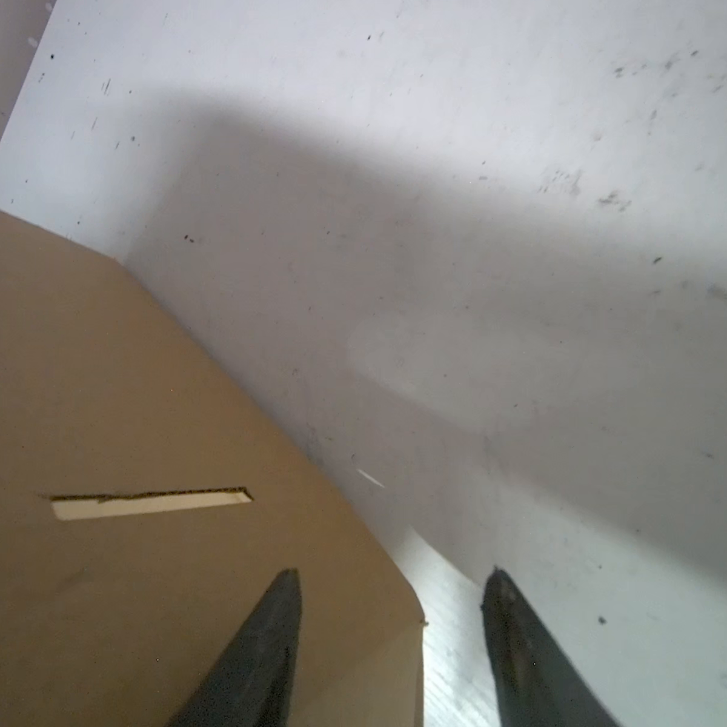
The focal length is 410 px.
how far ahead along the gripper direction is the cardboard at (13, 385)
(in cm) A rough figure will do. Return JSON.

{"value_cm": 4}

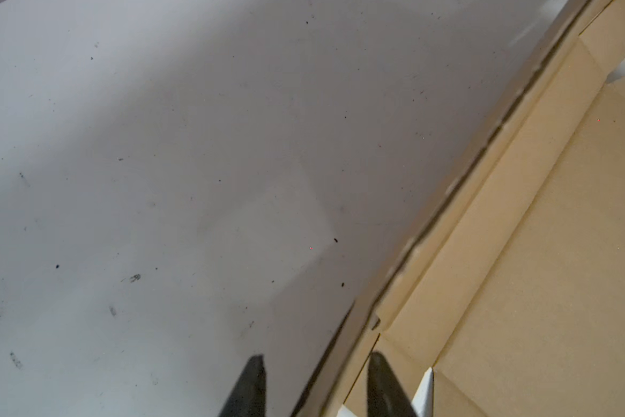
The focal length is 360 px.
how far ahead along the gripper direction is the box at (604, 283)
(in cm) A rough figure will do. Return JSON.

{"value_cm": 14}

